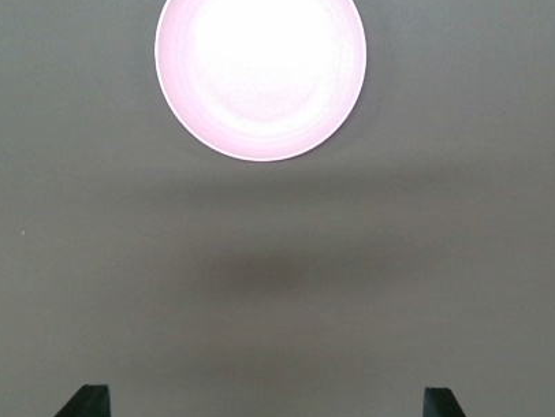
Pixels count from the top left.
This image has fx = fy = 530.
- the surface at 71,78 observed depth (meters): 0.525
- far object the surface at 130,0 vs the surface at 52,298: surface at 52,298
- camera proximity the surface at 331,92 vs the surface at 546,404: surface at 331,92
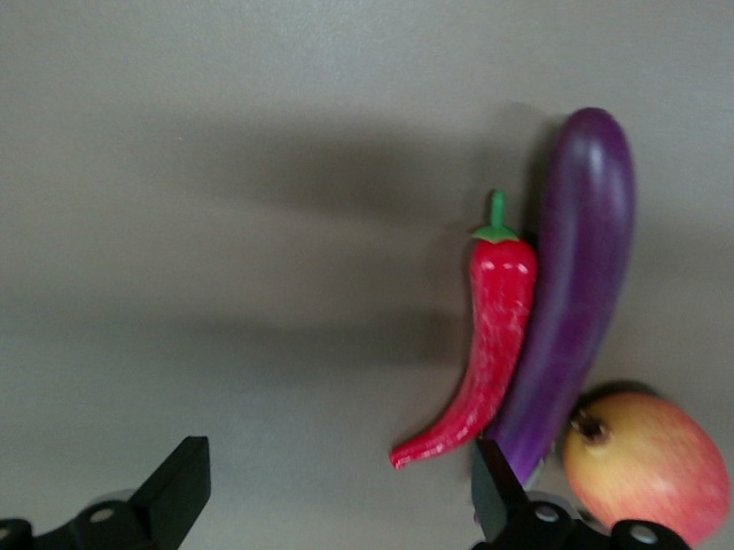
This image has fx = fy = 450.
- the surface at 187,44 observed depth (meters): 0.175
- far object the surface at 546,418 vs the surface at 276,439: surface at 276,439
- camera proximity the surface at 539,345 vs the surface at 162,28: surface at 162,28
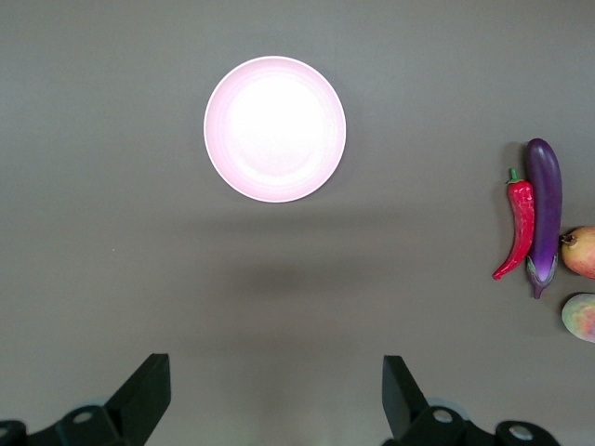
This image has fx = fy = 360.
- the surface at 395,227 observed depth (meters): 0.553
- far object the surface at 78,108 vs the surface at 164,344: surface at 164,344
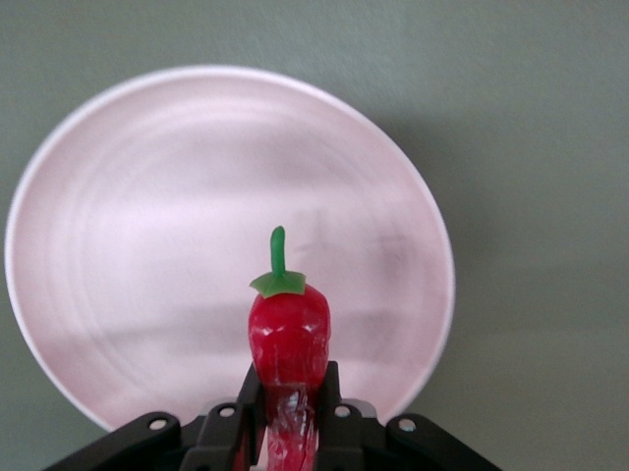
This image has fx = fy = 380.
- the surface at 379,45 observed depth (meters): 0.160
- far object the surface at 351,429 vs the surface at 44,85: surface at 44,85
